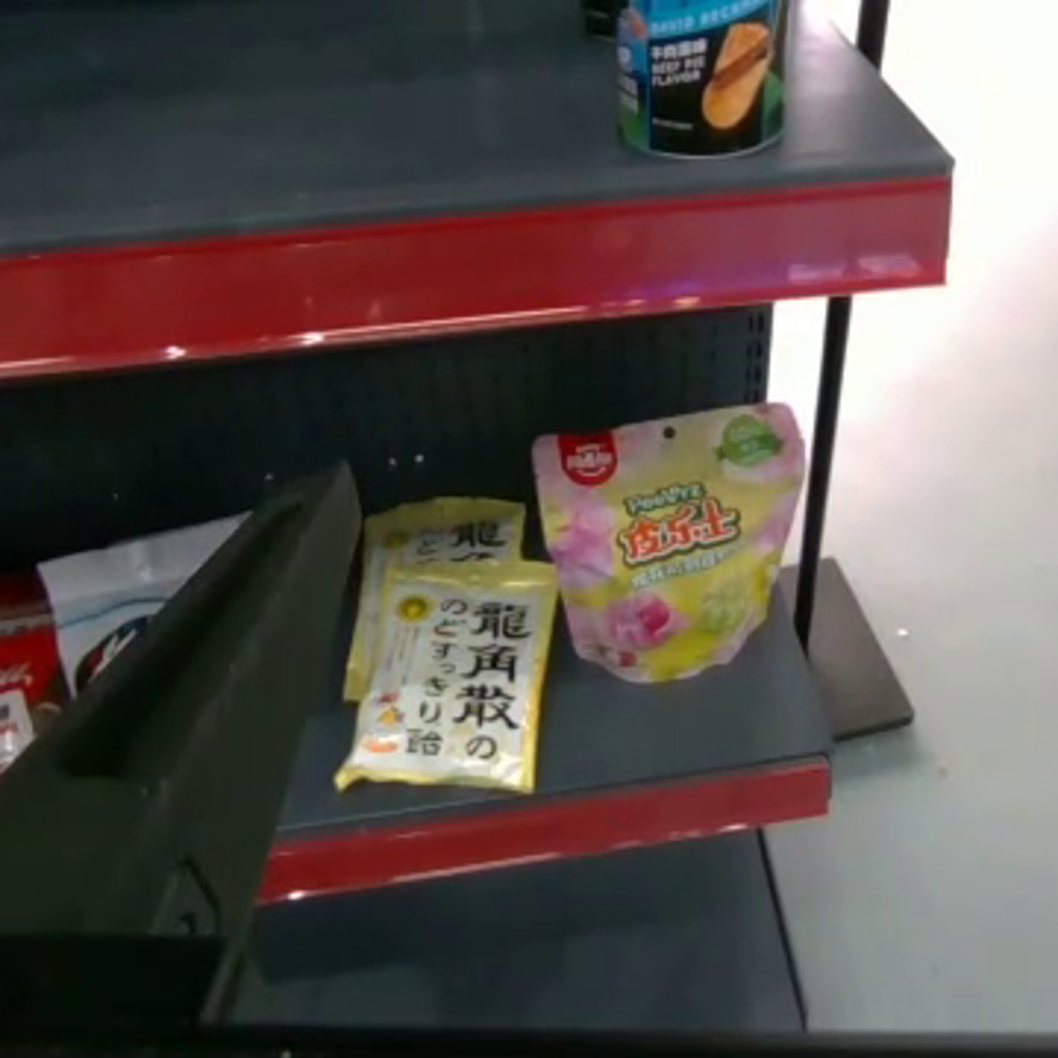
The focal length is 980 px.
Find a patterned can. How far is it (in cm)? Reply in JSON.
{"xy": [700, 45], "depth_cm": 33.9}
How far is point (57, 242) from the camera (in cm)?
32.9
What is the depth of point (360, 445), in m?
0.794
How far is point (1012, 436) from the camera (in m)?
1.674
